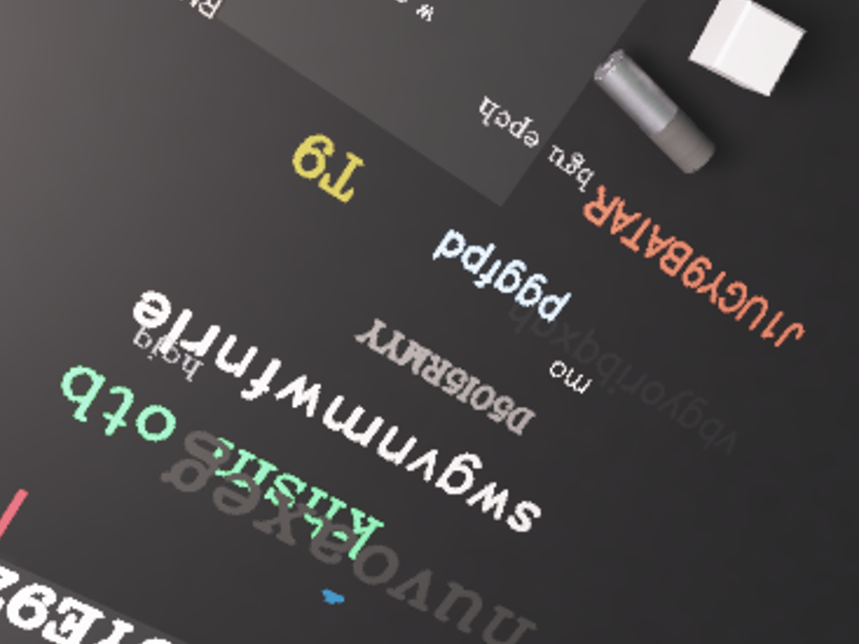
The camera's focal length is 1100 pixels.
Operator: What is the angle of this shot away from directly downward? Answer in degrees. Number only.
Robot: 22
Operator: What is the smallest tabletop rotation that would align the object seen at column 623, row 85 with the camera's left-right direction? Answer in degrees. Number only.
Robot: 43
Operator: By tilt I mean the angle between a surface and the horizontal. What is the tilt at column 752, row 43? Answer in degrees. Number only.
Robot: 0
